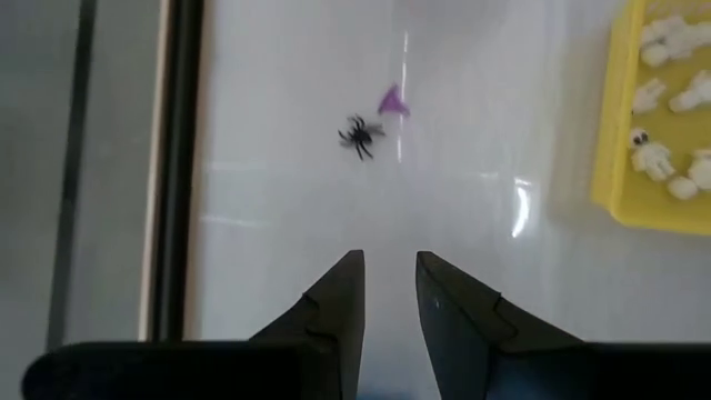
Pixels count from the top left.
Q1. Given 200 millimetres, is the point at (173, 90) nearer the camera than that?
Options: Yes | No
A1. No

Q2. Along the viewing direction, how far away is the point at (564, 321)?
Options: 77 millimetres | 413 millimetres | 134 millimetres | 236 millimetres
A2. 236 millimetres

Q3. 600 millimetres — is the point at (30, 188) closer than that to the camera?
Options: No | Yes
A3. No

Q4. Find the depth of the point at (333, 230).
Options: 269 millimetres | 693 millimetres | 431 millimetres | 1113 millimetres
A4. 269 millimetres

